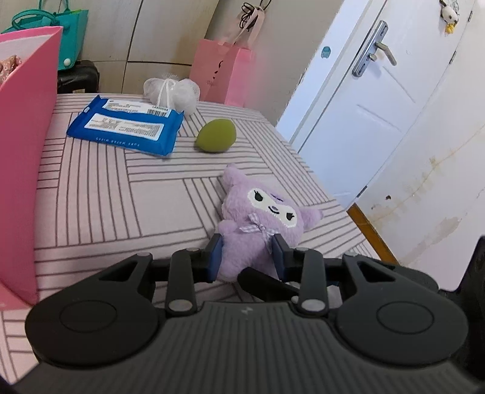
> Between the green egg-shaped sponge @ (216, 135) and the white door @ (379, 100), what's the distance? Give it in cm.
Best guess: 79 centimeters.
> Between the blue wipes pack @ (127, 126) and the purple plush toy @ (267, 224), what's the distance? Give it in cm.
Best guess: 18 centimeters.
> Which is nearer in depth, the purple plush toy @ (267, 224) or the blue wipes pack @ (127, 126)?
It's the purple plush toy.
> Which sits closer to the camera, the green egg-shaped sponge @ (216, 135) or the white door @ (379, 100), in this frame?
That would be the green egg-shaped sponge.
